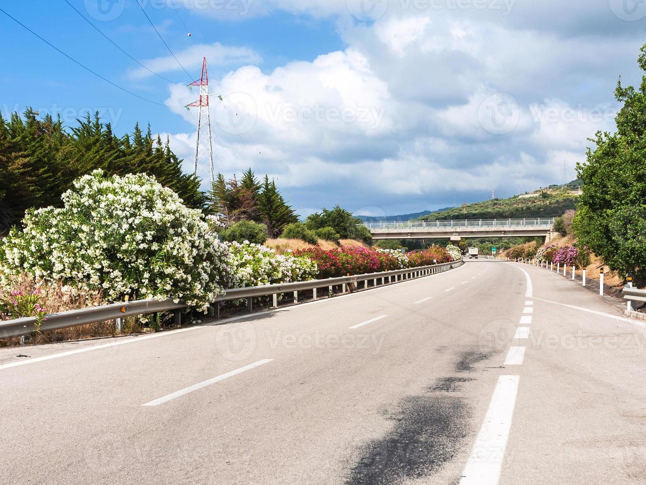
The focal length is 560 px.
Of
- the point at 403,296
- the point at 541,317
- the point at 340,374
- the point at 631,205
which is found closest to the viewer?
the point at 340,374

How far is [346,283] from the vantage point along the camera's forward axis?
78.9ft

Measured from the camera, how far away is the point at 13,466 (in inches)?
151

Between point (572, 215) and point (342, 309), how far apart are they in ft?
203

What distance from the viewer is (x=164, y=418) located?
196 inches

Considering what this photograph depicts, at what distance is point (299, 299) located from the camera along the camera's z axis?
68.2ft

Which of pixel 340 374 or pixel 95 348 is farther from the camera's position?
pixel 95 348

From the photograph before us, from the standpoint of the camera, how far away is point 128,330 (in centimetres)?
1109

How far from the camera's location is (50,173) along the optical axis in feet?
122

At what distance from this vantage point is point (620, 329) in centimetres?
1117

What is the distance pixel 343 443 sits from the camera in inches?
167

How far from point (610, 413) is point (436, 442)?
6.22ft

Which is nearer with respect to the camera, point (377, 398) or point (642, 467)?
point (642, 467)

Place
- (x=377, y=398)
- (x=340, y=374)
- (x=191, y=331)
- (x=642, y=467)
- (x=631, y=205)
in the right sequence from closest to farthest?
1. (x=642, y=467)
2. (x=377, y=398)
3. (x=340, y=374)
4. (x=191, y=331)
5. (x=631, y=205)

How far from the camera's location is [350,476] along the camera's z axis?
11.8 feet

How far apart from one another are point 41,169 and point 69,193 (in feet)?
86.0

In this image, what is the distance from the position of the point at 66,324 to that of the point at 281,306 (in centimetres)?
890

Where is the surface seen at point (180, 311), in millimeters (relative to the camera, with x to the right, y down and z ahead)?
(-3213, 1548, 12649)

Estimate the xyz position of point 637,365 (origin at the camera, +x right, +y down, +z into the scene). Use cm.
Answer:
(419, 164, 729)

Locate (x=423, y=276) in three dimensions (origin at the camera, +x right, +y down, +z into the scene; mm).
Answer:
(7731, 2633, 42378)

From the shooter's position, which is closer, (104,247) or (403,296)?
(104,247)

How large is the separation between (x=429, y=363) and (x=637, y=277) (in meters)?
18.4

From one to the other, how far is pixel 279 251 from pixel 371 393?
37963 millimetres
